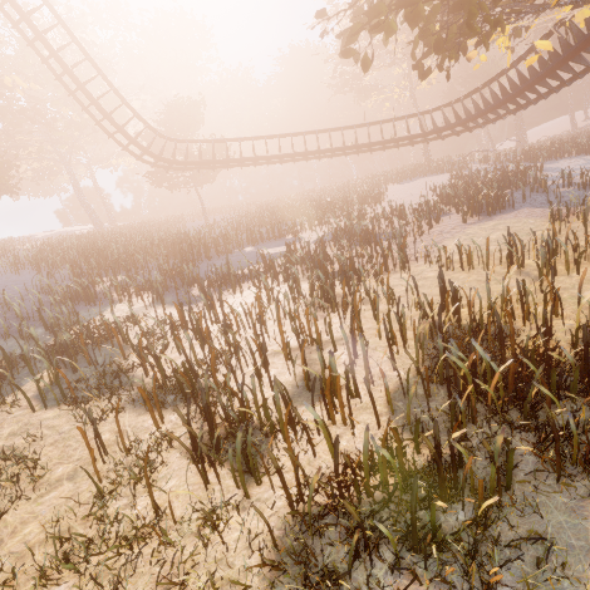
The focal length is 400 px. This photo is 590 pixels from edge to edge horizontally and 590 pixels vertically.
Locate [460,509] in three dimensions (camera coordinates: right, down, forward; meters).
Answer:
(2.08, 2.66, 4.99)

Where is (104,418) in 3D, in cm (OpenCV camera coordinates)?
(-402, 262, 914)

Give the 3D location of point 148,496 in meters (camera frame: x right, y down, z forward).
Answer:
(-2.22, 3.09, 6.59)

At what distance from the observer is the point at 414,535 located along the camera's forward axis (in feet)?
14.7

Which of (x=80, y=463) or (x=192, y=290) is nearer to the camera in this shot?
(x=80, y=463)

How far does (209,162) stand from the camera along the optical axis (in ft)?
88.2

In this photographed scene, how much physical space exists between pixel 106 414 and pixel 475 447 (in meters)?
7.48

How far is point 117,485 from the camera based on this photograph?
7031 millimetres

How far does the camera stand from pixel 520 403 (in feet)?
20.3

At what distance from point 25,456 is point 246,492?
513 cm

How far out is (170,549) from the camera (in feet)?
18.2

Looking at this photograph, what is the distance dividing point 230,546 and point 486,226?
1542 centimetres

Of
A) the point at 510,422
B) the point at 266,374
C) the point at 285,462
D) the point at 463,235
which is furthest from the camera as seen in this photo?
the point at 463,235

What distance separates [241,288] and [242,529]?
34.2 feet

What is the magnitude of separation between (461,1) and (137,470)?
13.0 metres

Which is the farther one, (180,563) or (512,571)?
(180,563)

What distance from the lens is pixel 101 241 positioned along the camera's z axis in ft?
102

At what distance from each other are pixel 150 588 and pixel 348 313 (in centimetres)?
776

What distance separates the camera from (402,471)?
5.48 metres

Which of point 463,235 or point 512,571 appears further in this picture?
point 463,235

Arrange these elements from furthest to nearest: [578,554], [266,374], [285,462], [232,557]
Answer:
[266,374] > [285,462] > [232,557] > [578,554]

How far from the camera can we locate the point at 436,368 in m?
7.47

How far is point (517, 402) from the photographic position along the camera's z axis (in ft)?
19.8
